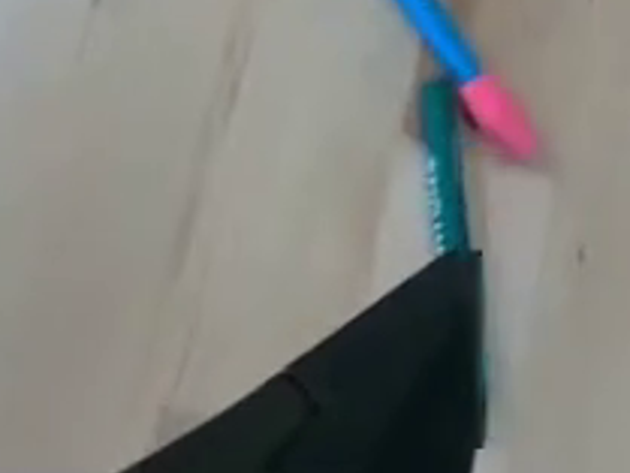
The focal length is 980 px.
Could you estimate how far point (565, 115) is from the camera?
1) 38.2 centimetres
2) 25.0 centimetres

2

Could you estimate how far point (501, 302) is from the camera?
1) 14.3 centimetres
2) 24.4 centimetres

2

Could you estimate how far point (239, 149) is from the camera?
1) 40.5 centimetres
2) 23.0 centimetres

2

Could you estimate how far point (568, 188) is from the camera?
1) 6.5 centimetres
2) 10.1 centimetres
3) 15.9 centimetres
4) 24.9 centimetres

4

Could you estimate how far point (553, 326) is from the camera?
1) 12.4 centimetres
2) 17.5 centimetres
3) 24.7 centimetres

3

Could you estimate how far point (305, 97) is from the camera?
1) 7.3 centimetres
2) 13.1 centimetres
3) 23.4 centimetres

3

